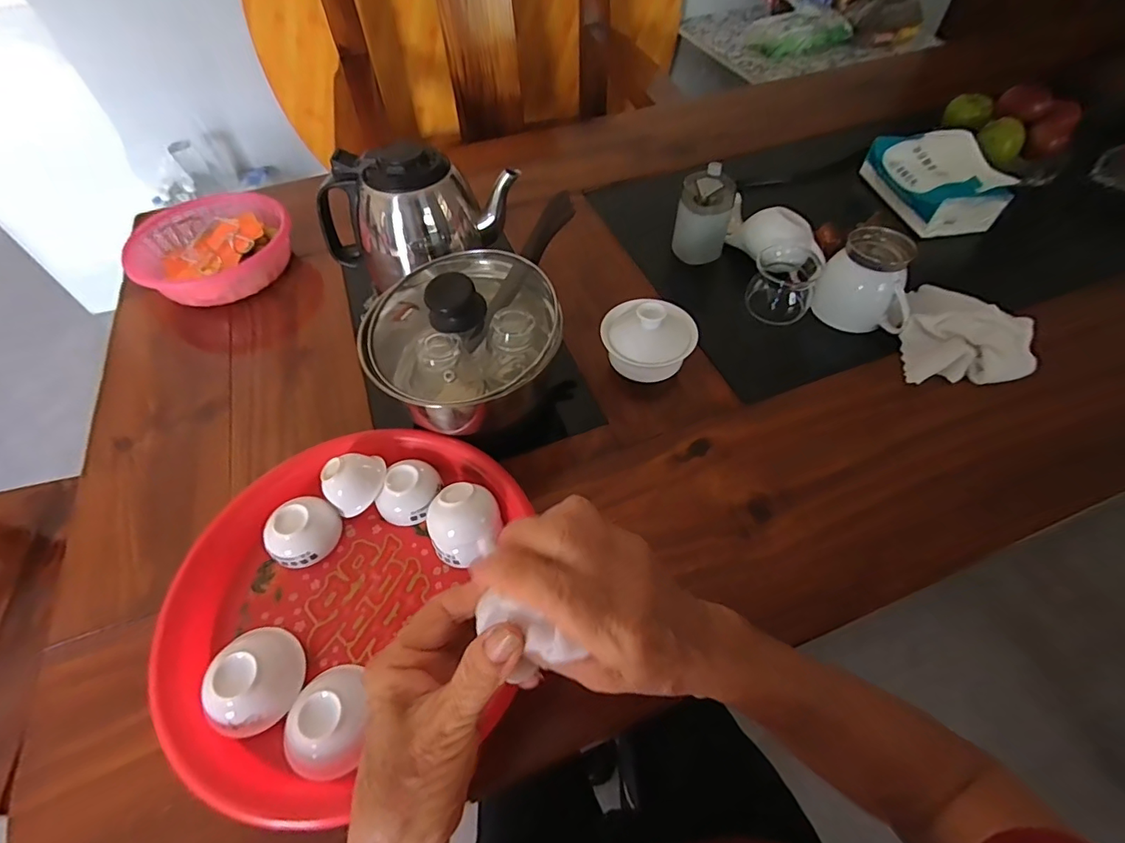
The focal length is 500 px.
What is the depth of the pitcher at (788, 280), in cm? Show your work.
Endpoints: (797, 244), (769, 324)
Physical size ≈ 8.9 cm
Size in the image = √((797 - 769)² + (324 - 244)²) = 85 px
Depth = focal length × physical size / size in the image = 500 × 8.9 / 85 = 52.4 cm
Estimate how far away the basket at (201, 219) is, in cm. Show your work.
Endpoints: (122, 266), (291, 231)
Physical size ≈ 19.9 cm
Size in the image = √((291 - 122)² + (266 - 231)²) = 173 px
Depth = focal length × physical size / size in the image = 500 × 19.9 / 173 = 57.5 cm
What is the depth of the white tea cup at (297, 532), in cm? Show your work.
Endpoints: (262, 531), (342, 531)
Physical size ≈ 6.1 cm
Size in the image = 342 - 262 = 80 px
Depth = focal length × physical size / size in the image = 500 × 6.1 / 80 = 38.1 cm
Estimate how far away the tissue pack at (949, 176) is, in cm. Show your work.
Endpoints: (864, 180), (1019, 180)
Physical size ≈ 19.0 cm
Size in the image = 1019 - 864 = 155 px
Depth = focal length × physical size / size in the image = 500 × 19.0 / 155 = 61.3 cm
